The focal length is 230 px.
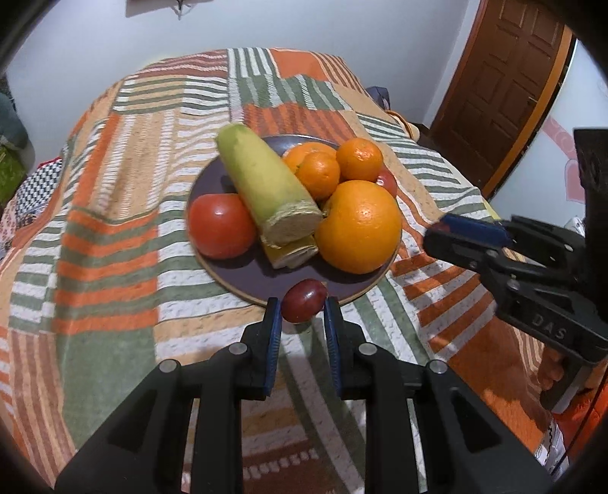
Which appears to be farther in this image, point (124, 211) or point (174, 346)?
point (124, 211)

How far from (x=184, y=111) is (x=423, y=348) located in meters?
0.40

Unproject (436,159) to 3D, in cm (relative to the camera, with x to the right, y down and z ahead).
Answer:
(22.7, -14.8, 33.7)

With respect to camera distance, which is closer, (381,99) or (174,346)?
(174,346)

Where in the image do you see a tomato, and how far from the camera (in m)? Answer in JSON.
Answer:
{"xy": [220, 226], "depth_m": 0.141}

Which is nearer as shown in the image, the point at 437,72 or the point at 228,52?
the point at 228,52

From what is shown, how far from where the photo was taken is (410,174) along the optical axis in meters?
0.28

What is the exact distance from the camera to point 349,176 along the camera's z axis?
0.552 feet

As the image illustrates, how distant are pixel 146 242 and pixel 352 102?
0.43 metres

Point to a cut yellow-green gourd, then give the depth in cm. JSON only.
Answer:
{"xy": [262, 182], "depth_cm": 13.0}

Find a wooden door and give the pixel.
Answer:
(502,87)

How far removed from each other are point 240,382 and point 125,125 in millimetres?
350

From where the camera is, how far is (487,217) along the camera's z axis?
0.881ft

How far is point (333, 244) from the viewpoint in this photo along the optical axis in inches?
5.85

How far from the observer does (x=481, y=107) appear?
122.3 cm

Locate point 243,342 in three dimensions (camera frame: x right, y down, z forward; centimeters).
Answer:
(-2.5, 3.9, 8.7)

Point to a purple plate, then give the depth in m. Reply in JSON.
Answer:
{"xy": [243, 274], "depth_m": 0.163}

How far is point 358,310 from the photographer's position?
164mm

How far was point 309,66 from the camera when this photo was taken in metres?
0.42

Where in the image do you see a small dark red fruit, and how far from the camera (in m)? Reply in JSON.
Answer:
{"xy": [306, 298], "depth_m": 0.116}

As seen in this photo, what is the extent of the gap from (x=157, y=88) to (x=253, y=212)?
0.34 m

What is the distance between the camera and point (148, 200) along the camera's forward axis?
199 millimetres

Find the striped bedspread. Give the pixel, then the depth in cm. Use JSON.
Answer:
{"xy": [114, 228], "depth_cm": 17.3}
